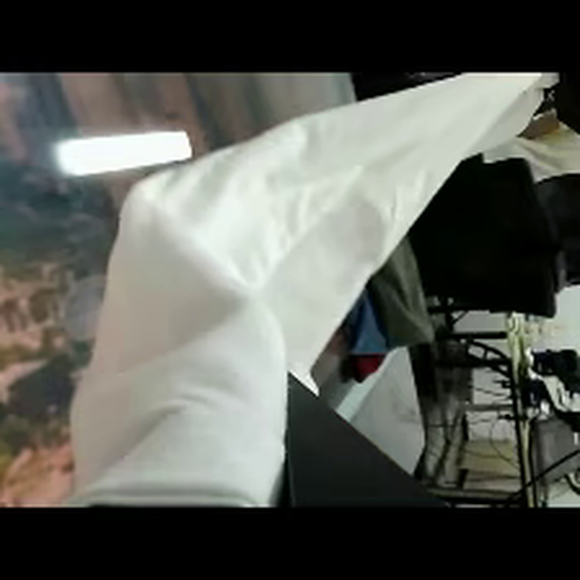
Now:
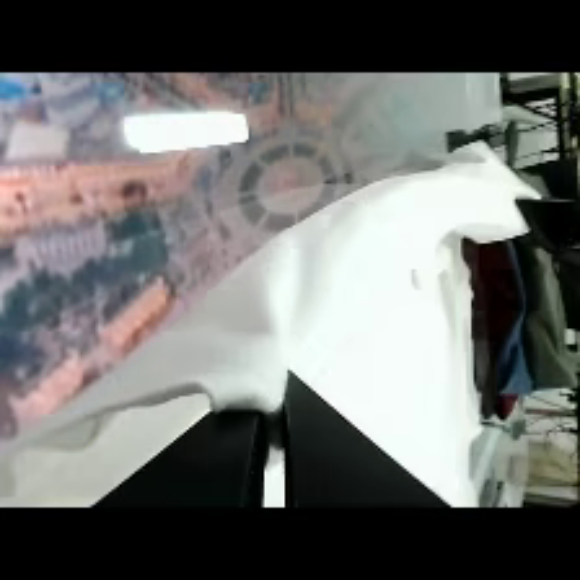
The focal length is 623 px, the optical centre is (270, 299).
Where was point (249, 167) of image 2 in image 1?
out of view
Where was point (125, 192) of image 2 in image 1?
out of view
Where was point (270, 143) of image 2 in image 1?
out of view
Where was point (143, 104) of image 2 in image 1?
out of view
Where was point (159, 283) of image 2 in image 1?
out of view
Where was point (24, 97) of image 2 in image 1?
out of view
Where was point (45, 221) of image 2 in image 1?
out of view
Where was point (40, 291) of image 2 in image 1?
out of view
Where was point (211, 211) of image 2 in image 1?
out of view
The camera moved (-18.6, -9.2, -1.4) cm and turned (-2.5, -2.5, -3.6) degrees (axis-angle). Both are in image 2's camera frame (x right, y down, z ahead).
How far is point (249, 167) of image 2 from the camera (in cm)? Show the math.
In image 1: out of view, so can't triangulate
Depth ≈ 39.6 cm
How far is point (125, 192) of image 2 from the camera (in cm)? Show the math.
In image 1: out of view, so can't triangulate
Depth ≈ 30.1 cm
